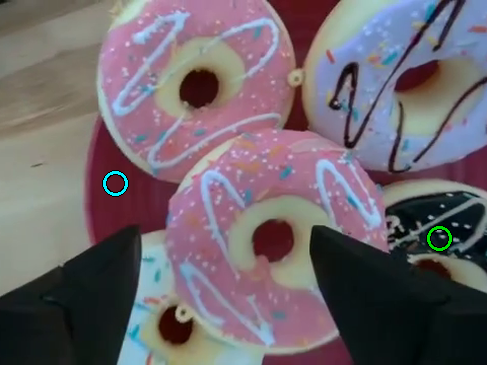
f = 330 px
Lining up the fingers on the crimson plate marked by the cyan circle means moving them 0.051 m to the left and 0.002 m up.
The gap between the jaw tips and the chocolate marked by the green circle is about 0.085 m.
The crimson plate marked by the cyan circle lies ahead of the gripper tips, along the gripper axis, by 0.053 m.
